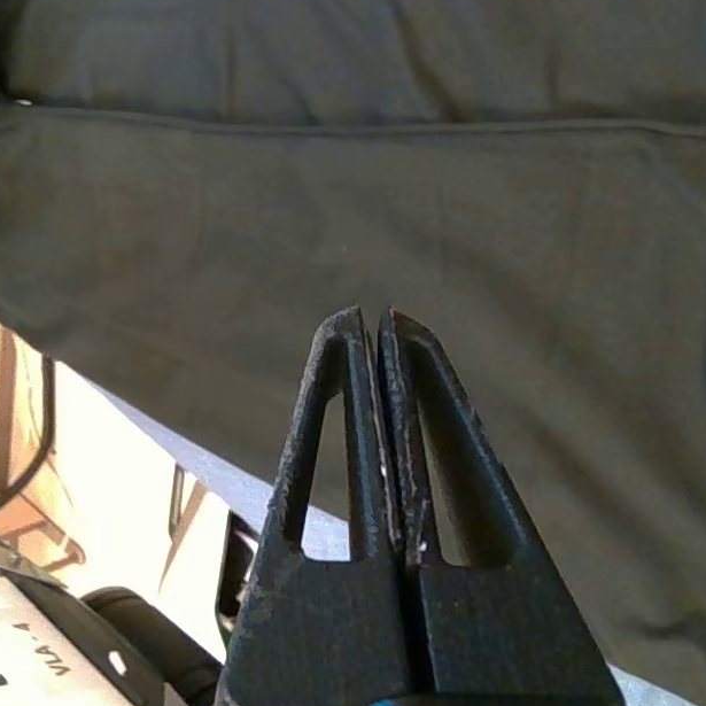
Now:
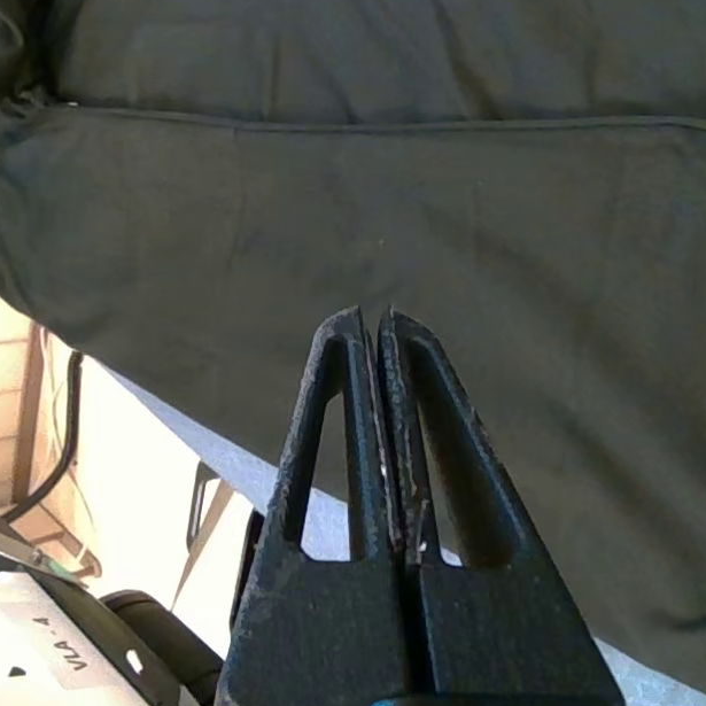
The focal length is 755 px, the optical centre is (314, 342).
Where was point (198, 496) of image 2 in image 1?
[177, 488]
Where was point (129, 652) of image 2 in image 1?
[111, 653]
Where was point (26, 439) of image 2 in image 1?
[3, 427]
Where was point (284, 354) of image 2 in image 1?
[252, 360]
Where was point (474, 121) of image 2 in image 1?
[436, 123]
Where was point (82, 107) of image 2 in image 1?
[34, 106]
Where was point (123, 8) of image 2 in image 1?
[72, 2]
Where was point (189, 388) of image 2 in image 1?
[159, 394]
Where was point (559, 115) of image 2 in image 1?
[522, 117]
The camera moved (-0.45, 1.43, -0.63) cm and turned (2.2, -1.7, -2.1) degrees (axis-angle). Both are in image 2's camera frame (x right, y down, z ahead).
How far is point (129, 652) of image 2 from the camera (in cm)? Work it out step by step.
In image 1: (111, 653)
Lens distortion: small
Without the rotation = (111, 653) rotated by (-2.2, 1.7, 2.1) degrees = (120, 678)
Disparity in y = 678 - 652 = 26 px
Pixels from centre = 678 - 342 = 336 px
Depth = (focal length · move down - pixels from centre · move ahead) / disparity = (755 · 1.43 - 336 · (-0.63)) / 26 = (1079.65 - (-211.68)) / 26 = 1291.33 / 26 = 49.7 cm
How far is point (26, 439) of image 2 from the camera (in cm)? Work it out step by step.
In image 1: (3, 427)
Lens distortion: small
Without the rotation = (3, 427) rotated by (-2.2, 1.7, 2.1) degrees = (24, 444)
Disparity in y = 444 - 439 = 5 px, too small to triangulate
Depth ≈ 154.6 cm
